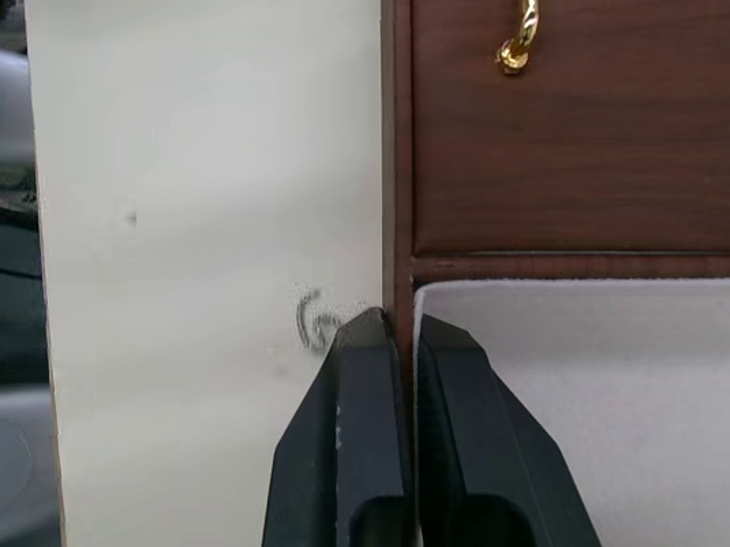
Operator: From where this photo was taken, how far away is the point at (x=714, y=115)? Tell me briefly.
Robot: The range from the camera to the point at (x=714, y=115) is 9.0 centimeters.
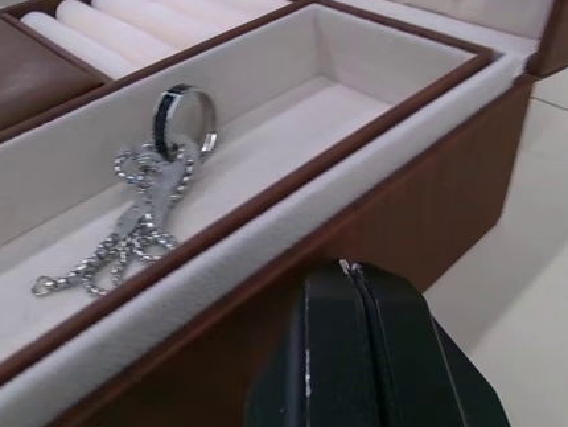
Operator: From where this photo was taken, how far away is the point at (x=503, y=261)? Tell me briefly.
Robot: The range from the camera to the point at (x=503, y=261) is 15.6 centimeters.
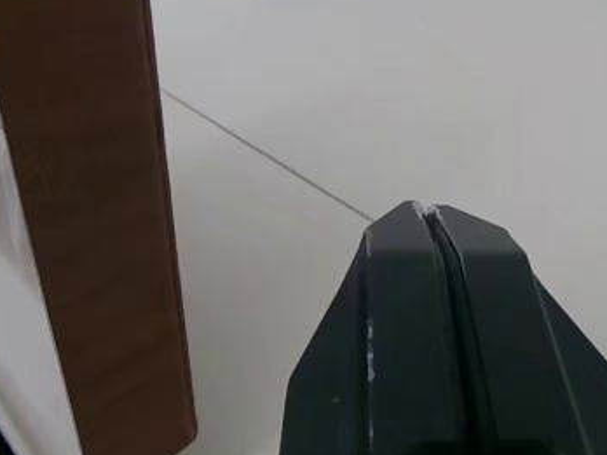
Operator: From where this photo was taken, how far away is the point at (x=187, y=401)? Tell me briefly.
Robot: The range from the camera to the point at (x=187, y=401) is 17.3 centimeters.
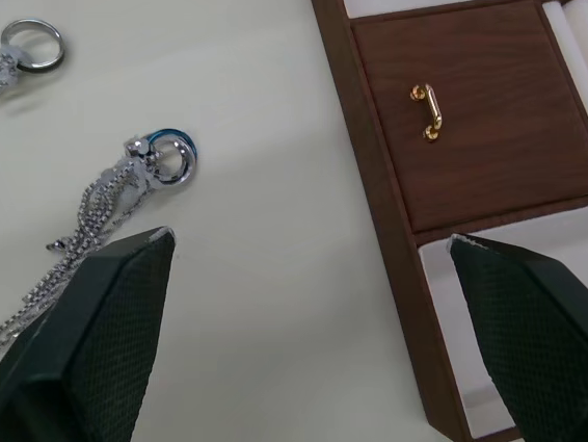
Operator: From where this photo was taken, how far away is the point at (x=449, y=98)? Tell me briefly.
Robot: The range from the camera to the point at (x=449, y=98) is 14.8 centimeters.
